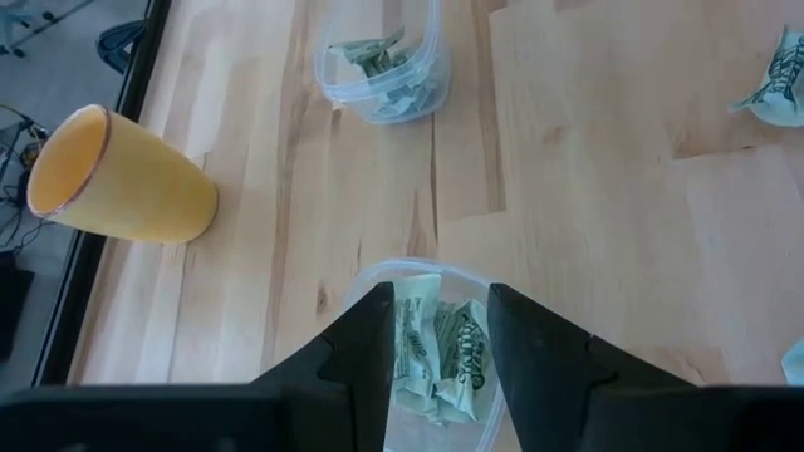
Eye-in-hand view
Question: From the point of view of a person staring straight into this camera, is the orange cup toward their left or right?
Answer: right

Question: Were the orange cup exchanged with an item placed at the very middle of the picture, in which direction, left or right, would the orange cup be carried?
Answer: right

Question: Would lifting the pale green packet near column 774, row 102 straight up in the picture leave it on the left side of the image?
Answer: no

Question: If the image were displayed upside down on a monitor, which of the pale green packet near column 774, row 102 or the orange cup would a viewer see further down the screen?
Answer: the pale green packet

